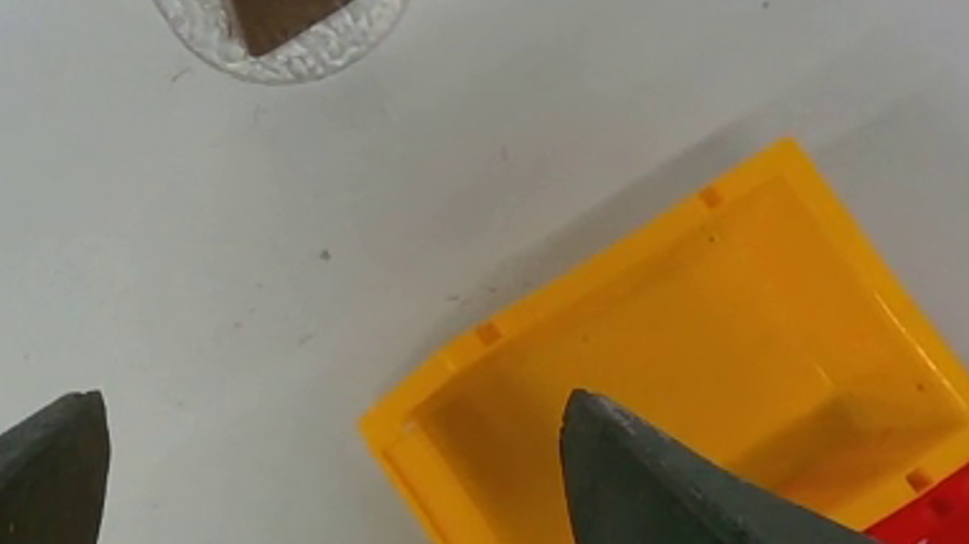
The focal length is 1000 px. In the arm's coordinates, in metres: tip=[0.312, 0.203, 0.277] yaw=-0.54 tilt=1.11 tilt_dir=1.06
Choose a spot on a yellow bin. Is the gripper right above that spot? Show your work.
Yellow bin: pixel (743, 321)
Going straight down, the gripper lands at: (375, 485)
Gap right in the picture ~ 0.149 m
Gap up in the picture ~ 0.064 m
Picture right, in the arm's axes = (cos(yaw), sin(yaw)) = (cos(-0.54), sin(-0.54)) = (0.858, -0.514)
Picture up, in the arm's axes = (-sin(yaw), cos(yaw)) = (0.514, 0.858)
Move = gap right * picture right + gap up * picture up = 0.149 * (0.858, -0.514) + 0.064 * (0.514, 0.858) = (0.161, -0.022) m
Goal = tip + move = (0.312, 0.203) + (0.161, -0.022) = (0.473, 0.181) m
Distance to move = sqrt(0.161**2 + (-0.022)**2) = 0.162 m
Lined up (within 0.02 m)? 0.162 >= 0.02, so no
